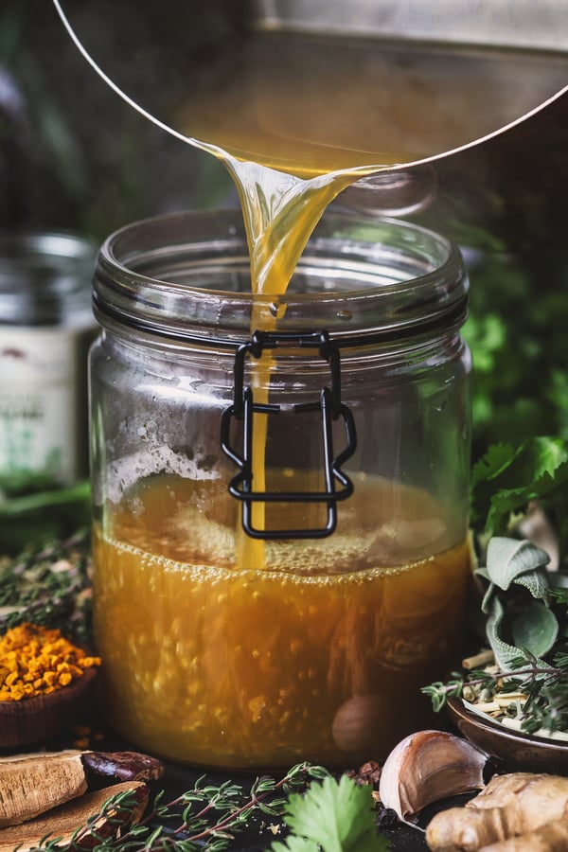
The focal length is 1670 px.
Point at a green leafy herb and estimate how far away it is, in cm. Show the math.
Location: (521, 600)
Edge pixels: (511, 539), (518, 656)
Span in the image = √((518 − 511)² + (656 − 539)²) = 117 px
Real span ≈ 3.2 cm
Depth = focal length × real span ÷ span in the image = 1670 × 3.2 ÷ 117 = 45.7 cm
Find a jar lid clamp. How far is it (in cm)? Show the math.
Location: (328, 416)
Edge pixels: (287, 332), (292, 537)
Span in the image = √((292 − 287)² + (537 − 332)²) = 205 px
Real span ≈ 5.1 cm
Depth = focal length × real span ÷ span in the image = 1670 × 5.1 ÷ 205 = 41.5 cm
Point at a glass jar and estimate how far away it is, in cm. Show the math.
Location: (276, 488)
Edge pixels: (269, 764), (326, 215)
Span in the image = √((326 − 269)² + (764 − 215)²) = 552 px
Real span ≈ 14.8 cm
Depth = focal length × real span ÷ span in the image = 1670 × 14.8 ÷ 552 = 44.8 cm
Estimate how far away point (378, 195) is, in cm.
49.6
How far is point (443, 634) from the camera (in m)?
0.465
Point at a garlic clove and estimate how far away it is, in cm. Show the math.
Location: (429, 772)
Edge pixels: (379, 792), (480, 751)
Span in the image = √((480 − 379)² + (792 − 751)²) = 109 px
Real span ≈ 2.8 cm
Depth = focal length × real span ÷ span in the image = 1670 × 2.8 ÷ 109 = 42.9 cm
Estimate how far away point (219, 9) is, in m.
0.578
